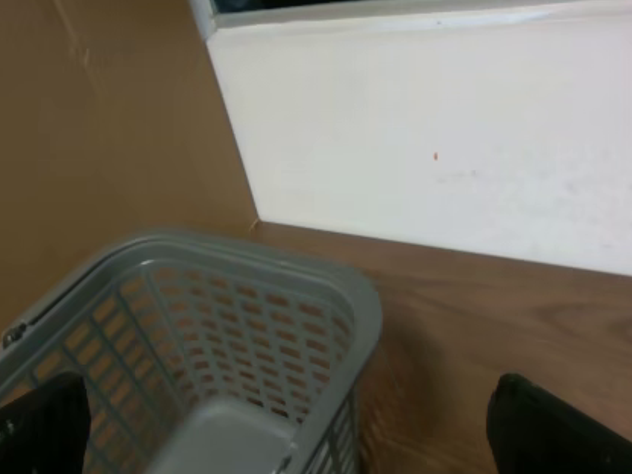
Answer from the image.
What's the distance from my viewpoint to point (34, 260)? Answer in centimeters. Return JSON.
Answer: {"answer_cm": 54.7}
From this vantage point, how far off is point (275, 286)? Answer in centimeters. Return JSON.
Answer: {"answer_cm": 43.3}
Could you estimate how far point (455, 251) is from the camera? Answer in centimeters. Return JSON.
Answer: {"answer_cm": 79.8}
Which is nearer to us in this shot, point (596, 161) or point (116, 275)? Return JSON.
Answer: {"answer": "point (116, 275)"}
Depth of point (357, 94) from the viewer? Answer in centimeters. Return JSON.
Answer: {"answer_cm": 70.0}
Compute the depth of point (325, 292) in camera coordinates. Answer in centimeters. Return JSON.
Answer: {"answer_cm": 40.0}
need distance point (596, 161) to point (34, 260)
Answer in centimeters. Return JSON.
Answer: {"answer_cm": 68.4}
